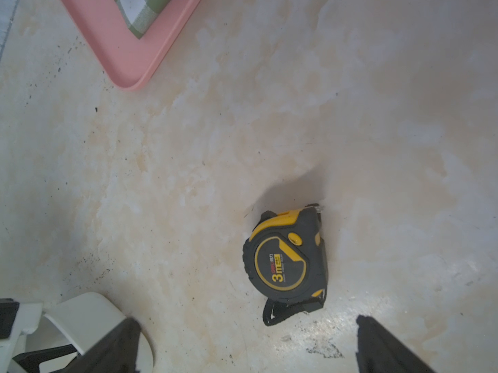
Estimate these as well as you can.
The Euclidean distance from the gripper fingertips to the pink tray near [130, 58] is 257 millimetres.
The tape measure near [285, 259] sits 74 millimetres from the gripper's fingertips.
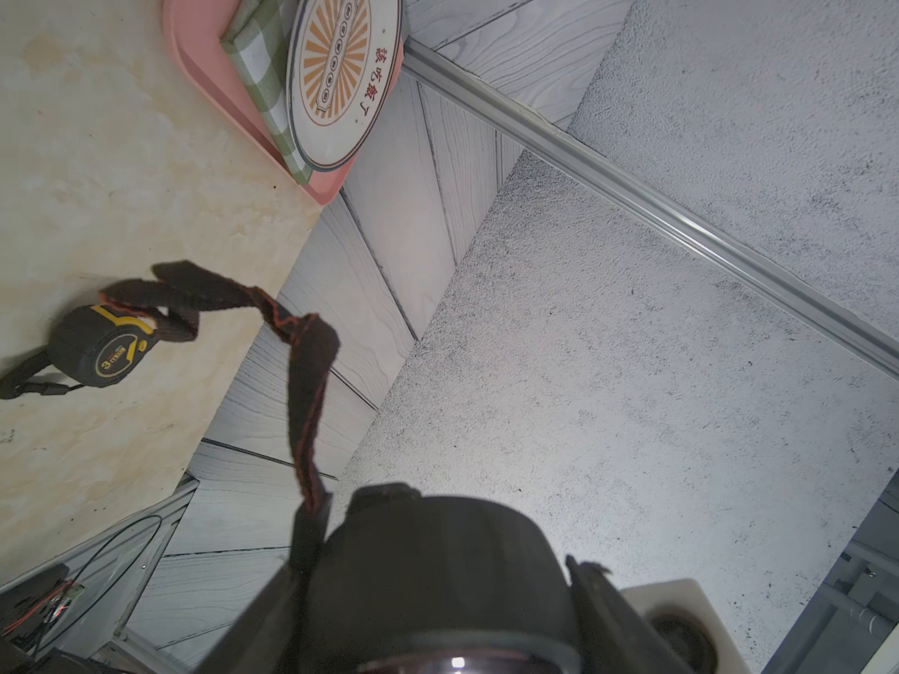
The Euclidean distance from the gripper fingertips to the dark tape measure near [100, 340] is 308 millimetres.
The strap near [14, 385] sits 335 millimetres from the gripper's fingertips.
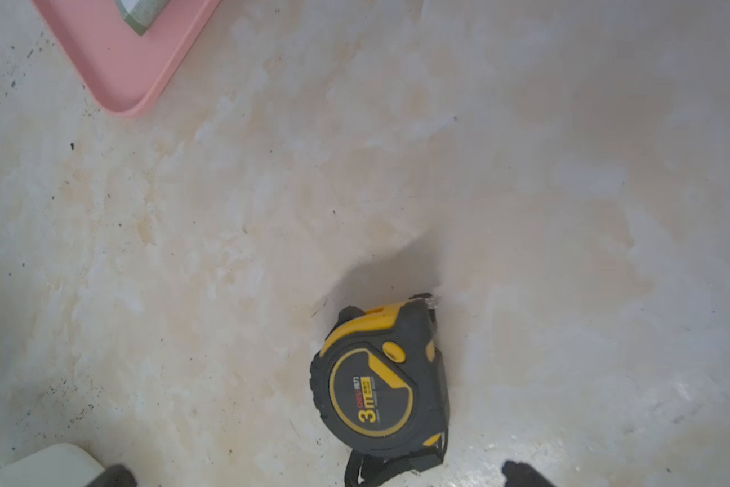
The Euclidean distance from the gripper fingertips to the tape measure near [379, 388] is 77 millimetres.
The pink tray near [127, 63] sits 254 millimetres from the gripper's fingertips.
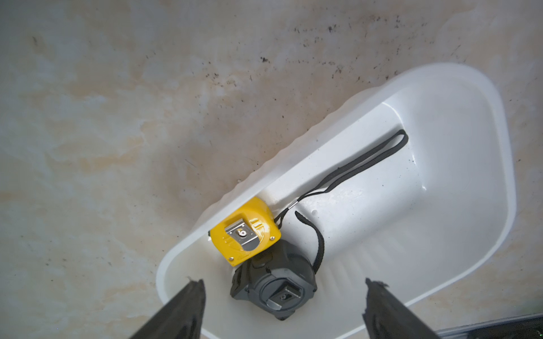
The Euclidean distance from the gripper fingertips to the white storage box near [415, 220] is 169 millimetres.
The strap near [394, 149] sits 148 millimetres from the gripper's fingertips.
